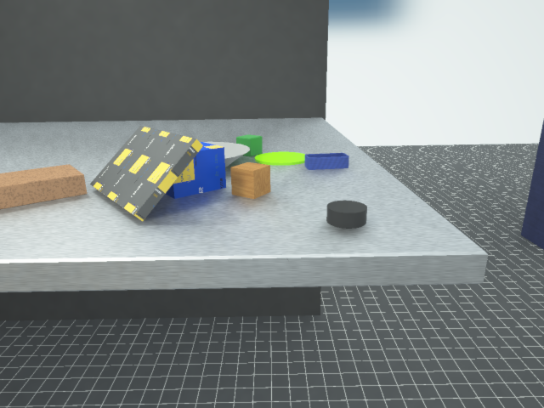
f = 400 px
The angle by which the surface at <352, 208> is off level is 1°.
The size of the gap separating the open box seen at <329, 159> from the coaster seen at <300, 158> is 1.5 cm.
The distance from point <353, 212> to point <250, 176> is 14.2 cm.
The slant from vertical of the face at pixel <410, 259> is 2°.
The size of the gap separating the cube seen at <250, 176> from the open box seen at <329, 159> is 12.8 cm.
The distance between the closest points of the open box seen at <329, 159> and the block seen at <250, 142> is 11.7 cm.
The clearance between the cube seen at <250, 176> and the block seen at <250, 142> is 20.0 cm.
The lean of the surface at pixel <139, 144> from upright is 48°.
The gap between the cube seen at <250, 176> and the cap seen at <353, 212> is 10.3 cm.
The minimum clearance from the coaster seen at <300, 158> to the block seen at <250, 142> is 1.1 cm.
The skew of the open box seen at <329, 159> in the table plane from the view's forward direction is 83°.
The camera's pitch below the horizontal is 18°.
